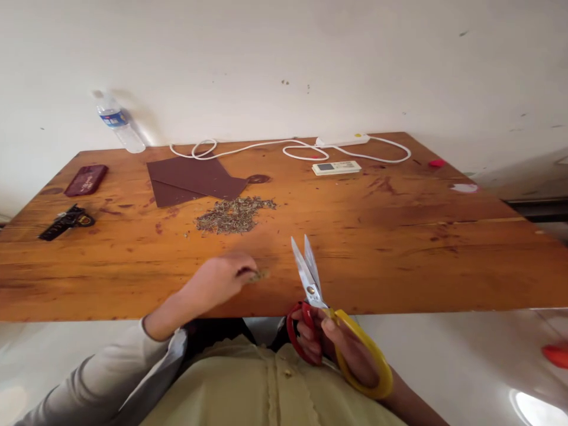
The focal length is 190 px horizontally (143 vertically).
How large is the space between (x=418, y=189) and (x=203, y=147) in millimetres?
642

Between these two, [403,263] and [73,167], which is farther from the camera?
[73,167]

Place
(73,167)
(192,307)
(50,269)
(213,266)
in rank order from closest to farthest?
(192,307)
(213,266)
(50,269)
(73,167)

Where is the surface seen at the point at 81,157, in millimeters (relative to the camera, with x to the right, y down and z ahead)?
(-700, -262, 510)

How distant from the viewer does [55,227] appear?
0.312m

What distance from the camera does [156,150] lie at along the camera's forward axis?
1.882ft

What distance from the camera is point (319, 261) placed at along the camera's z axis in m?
0.377

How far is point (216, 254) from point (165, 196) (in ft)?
0.834

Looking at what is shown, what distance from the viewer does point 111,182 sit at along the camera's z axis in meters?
0.453

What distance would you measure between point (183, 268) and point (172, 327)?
0.158 meters

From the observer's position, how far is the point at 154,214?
0.400 meters

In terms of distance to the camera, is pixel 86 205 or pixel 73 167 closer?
pixel 86 205

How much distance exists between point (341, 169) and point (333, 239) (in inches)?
10.90

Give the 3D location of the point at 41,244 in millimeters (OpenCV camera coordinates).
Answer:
(-532, 94, 303)

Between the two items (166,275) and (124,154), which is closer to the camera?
(166,275)

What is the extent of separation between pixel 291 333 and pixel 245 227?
0.251 m

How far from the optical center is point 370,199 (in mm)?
508

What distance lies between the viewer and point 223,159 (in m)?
0.555

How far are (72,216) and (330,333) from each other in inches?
23.39

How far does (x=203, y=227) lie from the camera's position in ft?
1.283

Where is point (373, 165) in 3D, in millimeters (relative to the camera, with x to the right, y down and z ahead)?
(243, -179, 598)

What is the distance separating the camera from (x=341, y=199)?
0.495 metres

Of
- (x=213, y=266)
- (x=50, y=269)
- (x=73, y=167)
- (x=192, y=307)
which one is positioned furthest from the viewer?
(x=73, y=167)
